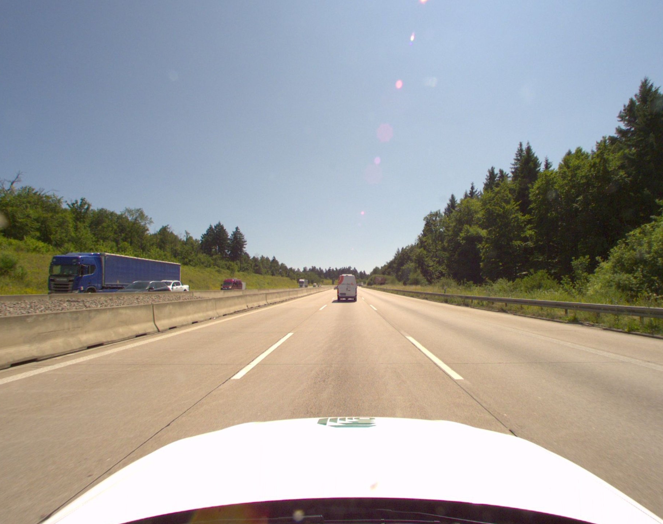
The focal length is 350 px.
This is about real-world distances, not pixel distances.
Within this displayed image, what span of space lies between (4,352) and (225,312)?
12450 mm

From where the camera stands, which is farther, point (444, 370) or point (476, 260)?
point (476, 260)

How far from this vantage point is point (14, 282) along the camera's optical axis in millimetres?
35279

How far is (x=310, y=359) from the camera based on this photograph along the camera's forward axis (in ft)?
24.1

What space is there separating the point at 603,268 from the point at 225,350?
21.5 meters

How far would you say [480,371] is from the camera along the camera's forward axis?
20.2 ft

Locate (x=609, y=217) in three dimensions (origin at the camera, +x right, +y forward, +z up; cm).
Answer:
(3743, 4681, 577)

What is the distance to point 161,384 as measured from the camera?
552 cm

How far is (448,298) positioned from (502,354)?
86.1 feet

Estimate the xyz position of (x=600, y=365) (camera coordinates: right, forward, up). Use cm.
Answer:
(502, 632, -192)

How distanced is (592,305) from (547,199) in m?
46.8

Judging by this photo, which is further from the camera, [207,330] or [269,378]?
[207,330]

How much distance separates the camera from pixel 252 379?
5.75 meters

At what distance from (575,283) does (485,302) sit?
5409 millimetres

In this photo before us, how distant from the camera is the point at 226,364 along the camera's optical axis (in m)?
7.05

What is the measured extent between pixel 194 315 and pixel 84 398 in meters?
11.3

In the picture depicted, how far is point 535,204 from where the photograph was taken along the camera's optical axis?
177 feet

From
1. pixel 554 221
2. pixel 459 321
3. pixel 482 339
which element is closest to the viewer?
pixel 482 339

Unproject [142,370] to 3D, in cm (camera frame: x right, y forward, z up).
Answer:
(-353, 661, -201)

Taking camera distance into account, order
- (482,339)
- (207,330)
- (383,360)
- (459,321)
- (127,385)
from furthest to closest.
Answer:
1. (459,321)
2. (207,330)
3. (482,339)
4. (383,360)
5. (127,385)

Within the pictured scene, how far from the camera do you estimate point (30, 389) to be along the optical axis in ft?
17.6

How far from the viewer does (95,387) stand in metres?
5.42
